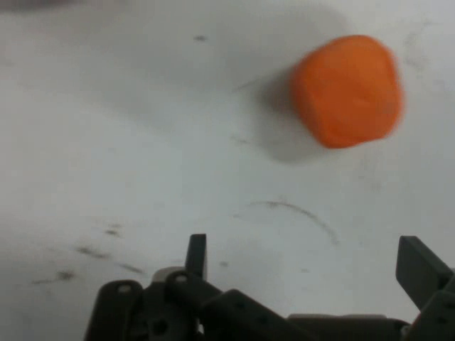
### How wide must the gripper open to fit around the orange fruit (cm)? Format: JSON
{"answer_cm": 6.0}

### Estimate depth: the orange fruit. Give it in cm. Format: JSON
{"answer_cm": 23.8}

